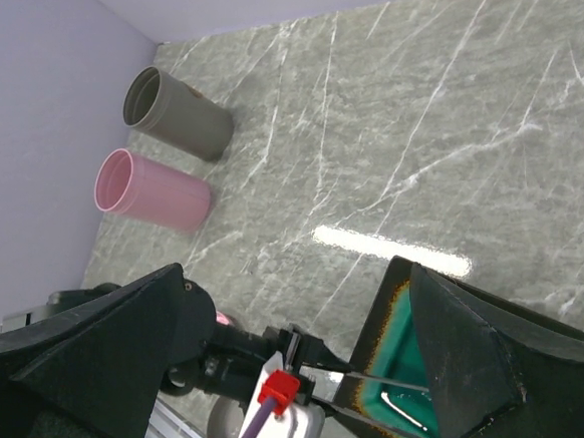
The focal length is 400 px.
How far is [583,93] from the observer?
39.8 cm

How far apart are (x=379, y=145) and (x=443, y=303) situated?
0.449 metres

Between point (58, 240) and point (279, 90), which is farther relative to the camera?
point (58, 240)

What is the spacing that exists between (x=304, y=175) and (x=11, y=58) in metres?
0.658

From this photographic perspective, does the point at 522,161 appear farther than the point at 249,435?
Yes

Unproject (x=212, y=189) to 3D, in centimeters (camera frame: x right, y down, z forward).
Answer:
(-14.5, -5.3, 72.6)

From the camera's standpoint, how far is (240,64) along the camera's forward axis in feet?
2.509

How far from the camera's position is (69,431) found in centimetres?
8.2

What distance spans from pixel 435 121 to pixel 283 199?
0.249 metres

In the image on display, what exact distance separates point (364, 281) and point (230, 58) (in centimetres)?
53.8

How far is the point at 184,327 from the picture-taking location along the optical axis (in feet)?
0.830

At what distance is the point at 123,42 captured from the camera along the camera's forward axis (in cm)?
95.5

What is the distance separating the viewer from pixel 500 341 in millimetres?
77

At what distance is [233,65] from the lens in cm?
77.8

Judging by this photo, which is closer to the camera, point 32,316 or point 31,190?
point 32,316

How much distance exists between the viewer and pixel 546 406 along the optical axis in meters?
0.060

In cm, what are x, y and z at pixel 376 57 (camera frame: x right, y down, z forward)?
(12.4, -23.6, 57.3)
